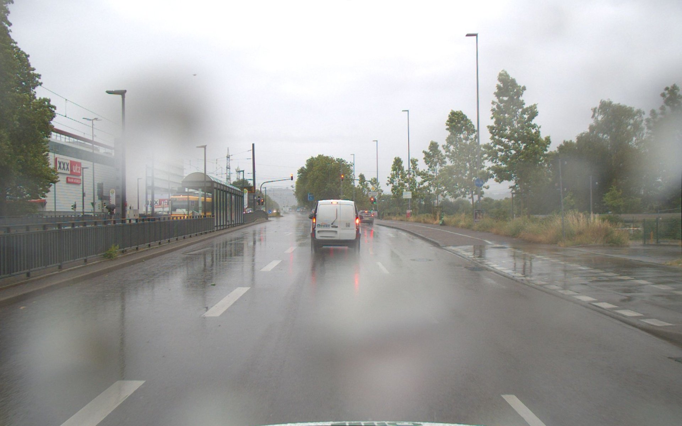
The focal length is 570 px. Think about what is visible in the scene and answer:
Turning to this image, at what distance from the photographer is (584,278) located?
40.5 ft

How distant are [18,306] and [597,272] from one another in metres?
11.8

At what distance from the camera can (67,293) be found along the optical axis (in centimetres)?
1033

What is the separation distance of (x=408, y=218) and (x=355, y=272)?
1804 inches

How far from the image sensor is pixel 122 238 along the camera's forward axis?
16249 mm

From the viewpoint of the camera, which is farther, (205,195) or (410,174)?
(410,174)

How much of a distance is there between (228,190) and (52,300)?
1178 inches

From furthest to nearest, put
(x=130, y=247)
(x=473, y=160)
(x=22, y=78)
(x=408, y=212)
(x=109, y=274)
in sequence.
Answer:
(x=408, y=212) > (x=22, y=78) > (x=473, y=160) > (x=130, y=247) > (x=109, y=274)

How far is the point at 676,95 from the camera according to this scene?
179 feet

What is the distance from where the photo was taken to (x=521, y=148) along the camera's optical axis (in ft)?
99.4

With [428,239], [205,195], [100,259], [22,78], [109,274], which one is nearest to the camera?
[109,274]

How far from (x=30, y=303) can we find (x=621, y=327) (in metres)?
8.73

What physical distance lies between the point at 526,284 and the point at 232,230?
27.6m

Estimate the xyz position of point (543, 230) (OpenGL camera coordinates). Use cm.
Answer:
(845, -86, -2462)

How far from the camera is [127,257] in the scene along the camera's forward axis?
16.1 m

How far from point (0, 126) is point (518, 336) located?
2217 inches

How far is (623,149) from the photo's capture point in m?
71.1

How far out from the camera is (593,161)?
2909 inches

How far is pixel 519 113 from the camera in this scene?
3206cm

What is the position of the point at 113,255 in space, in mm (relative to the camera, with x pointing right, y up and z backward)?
(-6097, -1139, -15027)

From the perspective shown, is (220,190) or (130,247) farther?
(220,190)

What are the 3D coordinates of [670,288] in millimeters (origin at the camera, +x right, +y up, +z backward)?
(6081, -1413, -10776)

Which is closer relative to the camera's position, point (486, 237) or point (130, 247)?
point (130, 247)
